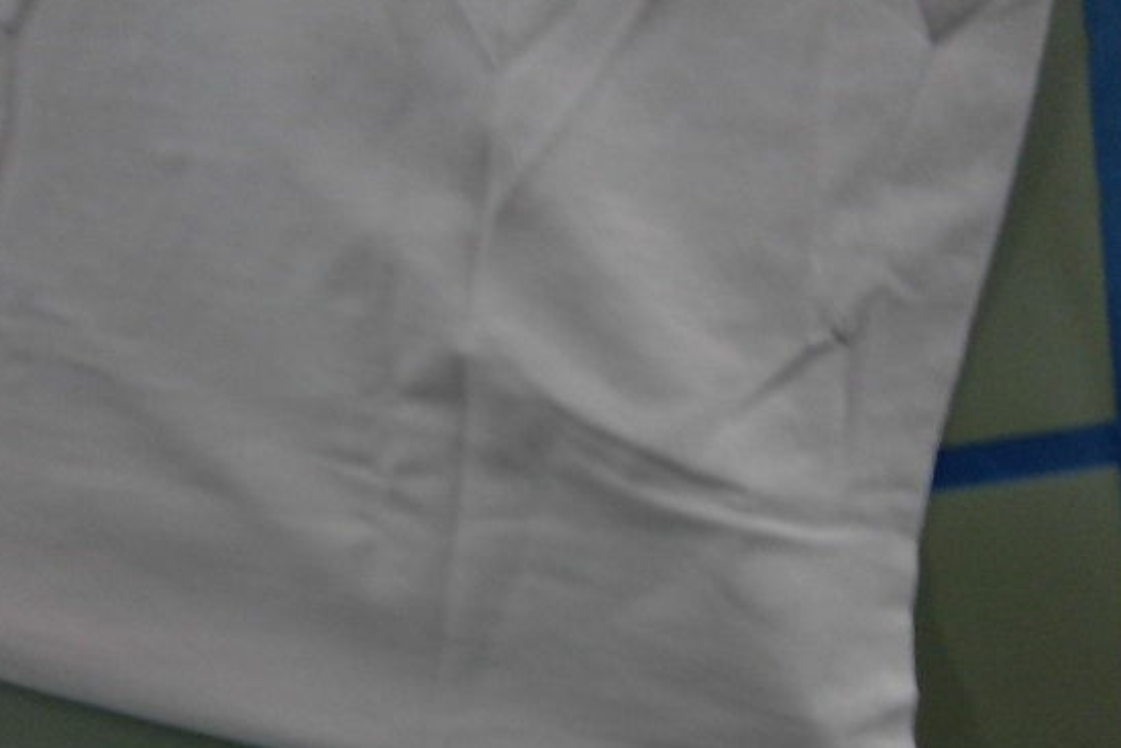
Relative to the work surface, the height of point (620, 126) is 0 mm.
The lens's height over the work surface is 211 mm.
